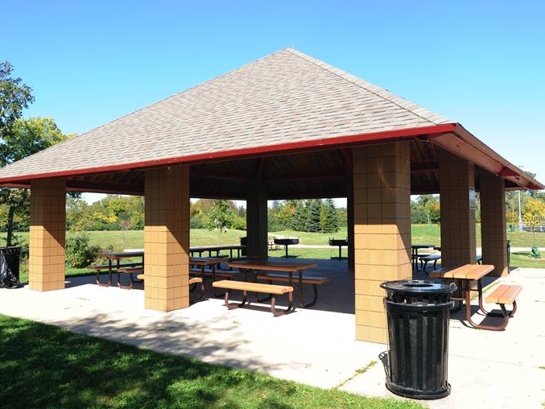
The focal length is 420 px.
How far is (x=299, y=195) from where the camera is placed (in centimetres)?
1977

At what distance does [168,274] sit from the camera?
27.6ft

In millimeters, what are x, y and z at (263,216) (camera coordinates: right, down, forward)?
(-379, 534, 18191)

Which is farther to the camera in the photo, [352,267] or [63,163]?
[352,267]

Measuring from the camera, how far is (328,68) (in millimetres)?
9389

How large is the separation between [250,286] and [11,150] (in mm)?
18100

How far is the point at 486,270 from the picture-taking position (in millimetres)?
7719

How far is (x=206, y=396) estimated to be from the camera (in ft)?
13.4

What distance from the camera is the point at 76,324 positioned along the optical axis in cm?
740

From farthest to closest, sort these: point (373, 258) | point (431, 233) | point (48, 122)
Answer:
point (431, 233), point (48, 122), point (373, 258)

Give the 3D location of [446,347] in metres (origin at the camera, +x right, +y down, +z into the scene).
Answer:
(1.71, 1.40, 4.12)

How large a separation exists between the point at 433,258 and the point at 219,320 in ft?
27.5

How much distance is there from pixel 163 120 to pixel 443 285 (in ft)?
27.4

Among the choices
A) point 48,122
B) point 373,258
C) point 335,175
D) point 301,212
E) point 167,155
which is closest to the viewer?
point 373,258

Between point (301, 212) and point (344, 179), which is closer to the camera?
point (344, 179)

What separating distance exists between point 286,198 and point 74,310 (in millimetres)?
12625

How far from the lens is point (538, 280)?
12.4 meters

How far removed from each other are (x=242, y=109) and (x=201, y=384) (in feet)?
19.6

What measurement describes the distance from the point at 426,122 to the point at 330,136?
49.8 inches

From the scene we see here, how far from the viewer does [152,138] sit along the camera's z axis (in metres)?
9.49

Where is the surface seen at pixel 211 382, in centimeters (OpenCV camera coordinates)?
(-65, 189, 448)

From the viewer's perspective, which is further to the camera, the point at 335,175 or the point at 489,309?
the point at 335,175

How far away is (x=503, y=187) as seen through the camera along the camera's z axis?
43.0 feet
